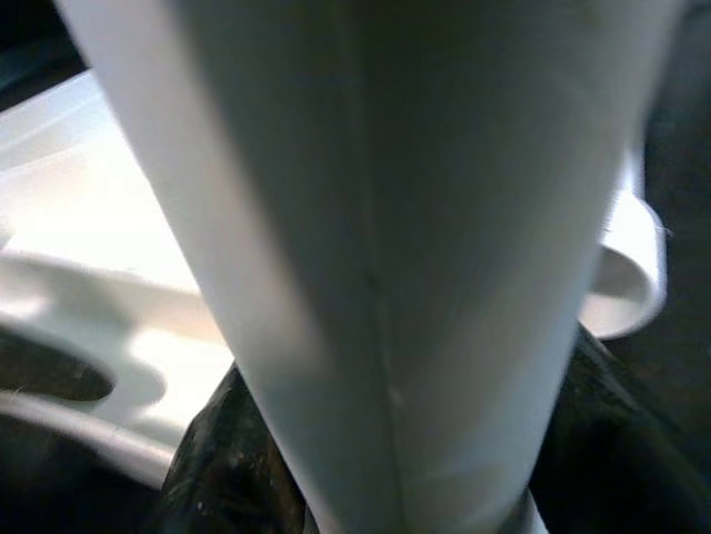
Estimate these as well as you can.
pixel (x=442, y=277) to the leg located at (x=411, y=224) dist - 0.008 m
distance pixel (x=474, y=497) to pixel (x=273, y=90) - 0.057 m
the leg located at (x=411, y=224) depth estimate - 0.050 m
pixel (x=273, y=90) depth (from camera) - 0.047 m
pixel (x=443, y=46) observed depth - 0.044 m
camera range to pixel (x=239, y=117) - 0.050 m
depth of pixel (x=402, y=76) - 0.044 m
